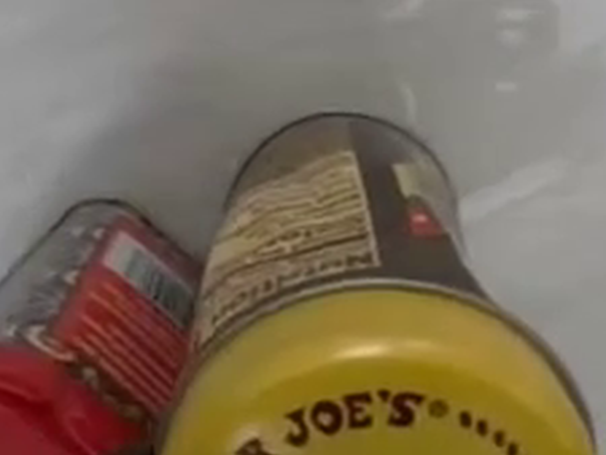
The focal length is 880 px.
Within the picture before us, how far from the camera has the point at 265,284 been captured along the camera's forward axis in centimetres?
10.2

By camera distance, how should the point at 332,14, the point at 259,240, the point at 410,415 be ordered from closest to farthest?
the point at 410,415 < the point at 259,240 < the point at 332,14

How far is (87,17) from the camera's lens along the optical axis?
0.178m

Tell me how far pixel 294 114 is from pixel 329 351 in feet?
0.344

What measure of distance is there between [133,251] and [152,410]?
47 mm

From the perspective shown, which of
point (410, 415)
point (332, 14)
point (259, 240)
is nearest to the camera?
point (410, 415)

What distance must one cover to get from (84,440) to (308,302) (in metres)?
0.049

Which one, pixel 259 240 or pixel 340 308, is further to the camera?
pixel 259 240

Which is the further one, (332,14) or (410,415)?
(332,14)

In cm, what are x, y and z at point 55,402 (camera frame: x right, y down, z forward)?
(-3.5, 2.5, 12.2)

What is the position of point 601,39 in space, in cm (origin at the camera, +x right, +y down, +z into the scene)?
(6.0, -3.7, 17.9)

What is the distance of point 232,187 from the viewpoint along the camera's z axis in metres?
0.185

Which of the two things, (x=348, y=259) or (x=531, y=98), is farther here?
(x=531, y=98)

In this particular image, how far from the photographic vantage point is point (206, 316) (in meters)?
0.111

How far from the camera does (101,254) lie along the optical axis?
0.550 feet

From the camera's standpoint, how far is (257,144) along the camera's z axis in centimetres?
18.5

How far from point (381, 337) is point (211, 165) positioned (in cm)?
10.8

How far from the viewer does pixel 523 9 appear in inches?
6.99

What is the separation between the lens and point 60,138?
18.6 centimetres

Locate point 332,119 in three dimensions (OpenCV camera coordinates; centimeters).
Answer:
(0.6, -2.1, 18.0)

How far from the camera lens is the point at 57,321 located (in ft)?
0.455

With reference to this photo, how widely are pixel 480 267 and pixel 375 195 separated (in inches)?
2.95

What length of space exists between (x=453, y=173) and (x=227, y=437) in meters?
0.114
